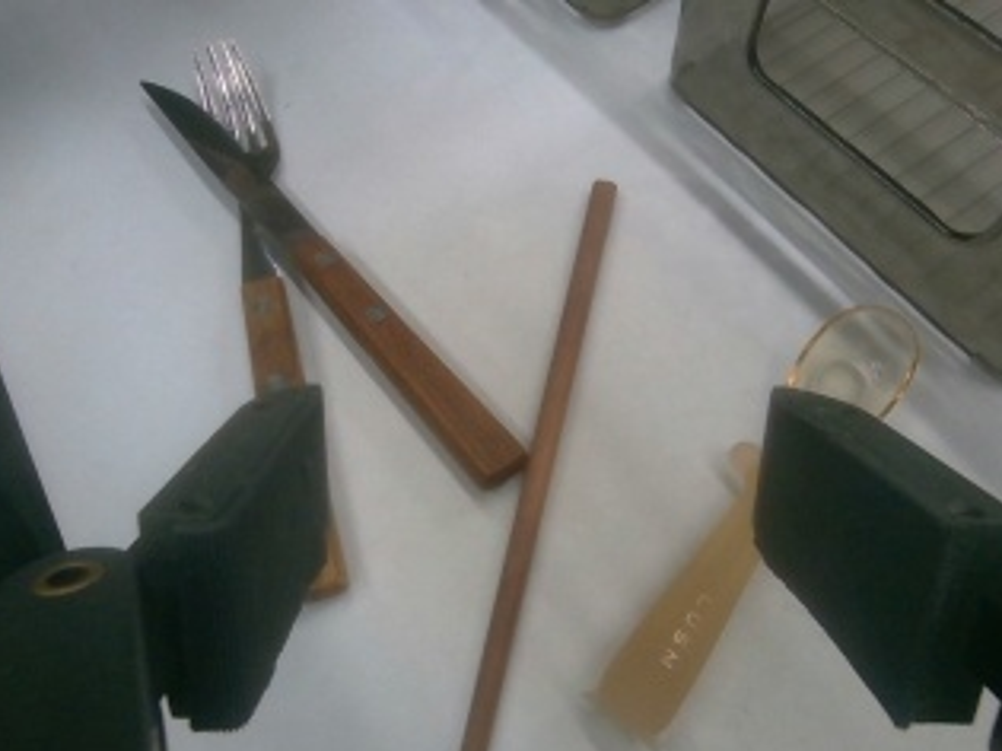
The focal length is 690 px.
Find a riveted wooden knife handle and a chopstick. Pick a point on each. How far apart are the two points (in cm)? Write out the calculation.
Riveted wooden knife handle: at (481, 447), depth ~ 18.7 cm
Chopstick: at (542, 453), depth ~ 19.1 cm
Difference across the image ~ 1.7 cm
Depth difference = 19.1 - 18.7 = 0.4 cm
Straight-line distance = sqrt(difference across the image**2 + depth difference**2) = sqrt(1.7**2 + 0.4**2) = 1.7 cm
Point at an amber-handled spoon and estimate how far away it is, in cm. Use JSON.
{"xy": [857, 361], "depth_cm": 19.7}
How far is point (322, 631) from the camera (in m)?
0.182
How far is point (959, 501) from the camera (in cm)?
6.9
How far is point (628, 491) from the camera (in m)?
0.189
